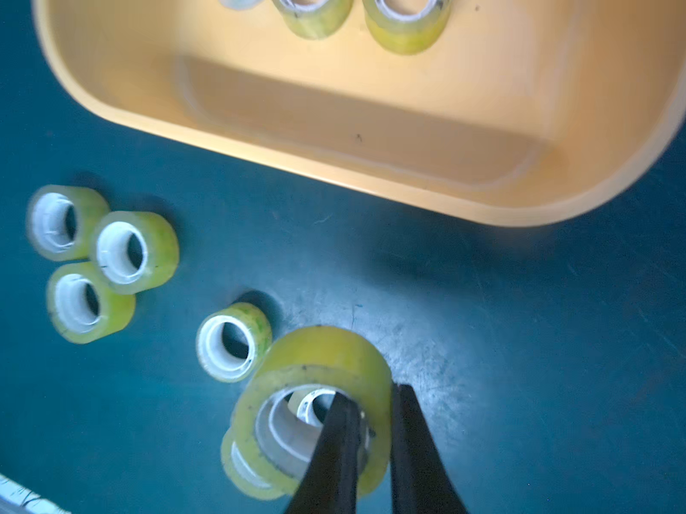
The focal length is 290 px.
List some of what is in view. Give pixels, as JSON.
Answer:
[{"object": "transparent tape roll", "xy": [320, 356]}]

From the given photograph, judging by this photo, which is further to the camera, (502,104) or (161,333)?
(161,333)

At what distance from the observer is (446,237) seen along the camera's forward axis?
156mm

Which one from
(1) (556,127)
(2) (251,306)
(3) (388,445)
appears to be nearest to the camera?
(3) (388,445)

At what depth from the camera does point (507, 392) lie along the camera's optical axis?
157 mm

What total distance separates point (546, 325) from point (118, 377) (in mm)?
272

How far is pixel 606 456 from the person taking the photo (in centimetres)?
14.9

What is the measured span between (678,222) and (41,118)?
38.1cm

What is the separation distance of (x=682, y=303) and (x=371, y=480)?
0.569 feet

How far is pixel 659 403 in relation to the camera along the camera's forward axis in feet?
0.463

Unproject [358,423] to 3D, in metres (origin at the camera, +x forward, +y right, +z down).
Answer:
(0.080, 0.005, 0.042)

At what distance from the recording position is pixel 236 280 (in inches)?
7.25

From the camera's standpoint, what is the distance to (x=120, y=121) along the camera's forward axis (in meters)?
0.113

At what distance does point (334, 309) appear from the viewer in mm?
172

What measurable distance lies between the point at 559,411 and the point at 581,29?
7.16 inches

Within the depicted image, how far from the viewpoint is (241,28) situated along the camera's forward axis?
6.55 inches

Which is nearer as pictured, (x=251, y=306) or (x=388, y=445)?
(x=388, y=445)

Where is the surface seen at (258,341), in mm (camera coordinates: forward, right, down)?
(169, -48, 44)
